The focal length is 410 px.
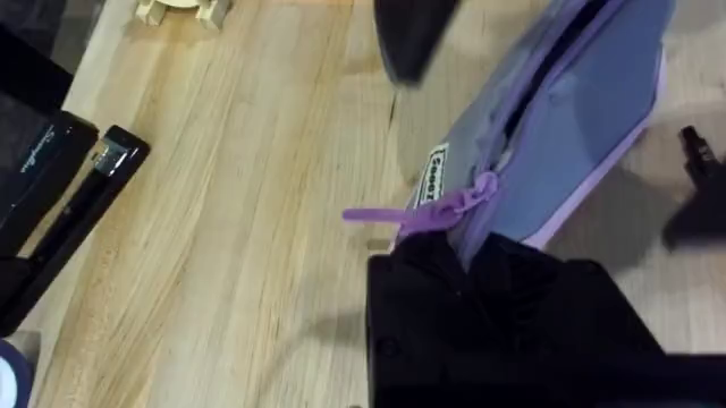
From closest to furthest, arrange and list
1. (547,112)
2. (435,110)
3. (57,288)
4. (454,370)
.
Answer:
(454,370) → (547,112) → (435,110) → (57,288)

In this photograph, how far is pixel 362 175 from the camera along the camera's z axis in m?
0.298

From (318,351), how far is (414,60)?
192 millimetres

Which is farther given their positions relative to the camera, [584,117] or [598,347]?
[584,117]

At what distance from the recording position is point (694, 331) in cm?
22.4

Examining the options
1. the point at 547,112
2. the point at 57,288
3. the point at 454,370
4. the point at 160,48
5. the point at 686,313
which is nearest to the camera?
the point at 454,370

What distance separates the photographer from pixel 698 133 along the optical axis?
0.256 meters

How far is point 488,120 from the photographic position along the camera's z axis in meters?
0.186

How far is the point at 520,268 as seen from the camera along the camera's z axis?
0.164 meters

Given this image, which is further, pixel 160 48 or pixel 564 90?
pixel 160 48

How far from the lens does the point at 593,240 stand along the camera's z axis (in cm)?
25.0

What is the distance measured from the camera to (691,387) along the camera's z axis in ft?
0.324

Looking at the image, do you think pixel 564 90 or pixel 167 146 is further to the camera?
pixel 167 146

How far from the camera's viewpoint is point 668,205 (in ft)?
0.809

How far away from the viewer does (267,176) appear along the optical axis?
0.315 meters

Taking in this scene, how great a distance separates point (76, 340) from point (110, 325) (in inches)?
1.15

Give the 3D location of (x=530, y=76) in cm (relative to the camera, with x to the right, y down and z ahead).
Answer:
(7.4, -5.7, 17.9)

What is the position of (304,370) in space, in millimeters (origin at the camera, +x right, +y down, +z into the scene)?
(-35, 103, 263)

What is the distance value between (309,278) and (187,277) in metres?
0.094

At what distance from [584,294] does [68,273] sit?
0.360m

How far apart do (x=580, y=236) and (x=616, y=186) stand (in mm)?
40

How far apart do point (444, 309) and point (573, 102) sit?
0.384 feet

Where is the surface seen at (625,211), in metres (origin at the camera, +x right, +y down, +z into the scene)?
(0.162, 0.002, 0.251)
